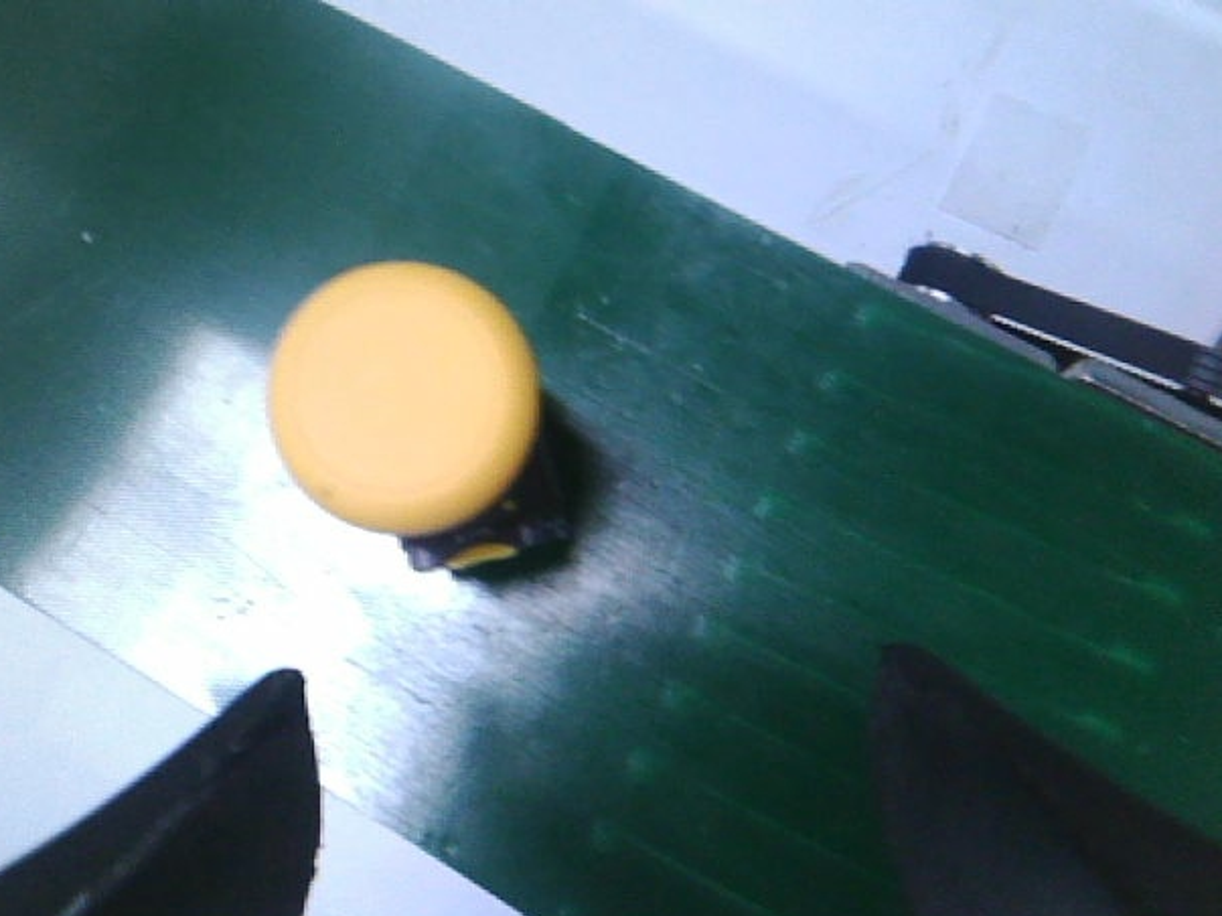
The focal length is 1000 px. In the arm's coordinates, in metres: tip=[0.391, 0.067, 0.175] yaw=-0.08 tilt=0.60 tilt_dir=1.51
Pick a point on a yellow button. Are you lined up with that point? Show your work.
Yellow button: pixel (408, 379)
Going straight down, the gripper lands at: (611, 724)
Error right in the image ~ -0.027 m
Error up in the image ~ 0.048 m
Image right, in the arm's axes = (cos(yaw), sin(yaw)) = (cos(-0.08), sin(-0.08)) = (0.997, -0.080)
Image up, in the arm's axes = (-sin(yaw), cos(yaw)) = (0.080, 0.997)
Move = error right * image right + error up * image up = -0.027 * (0.997, -0.080) + 0.048 * (0.080, 0.997) = (-0.023, 0.050) m
Target = tip + move = (0.391, 0.067) + (-0.023, 0.050) = (0.368, 0.117) m
Length of the move = sqrt((-0.023)**2 + 0.050**2) = 0.055 m
Lined up (within 0.02 m)? 0.055 >= 0.02, so no
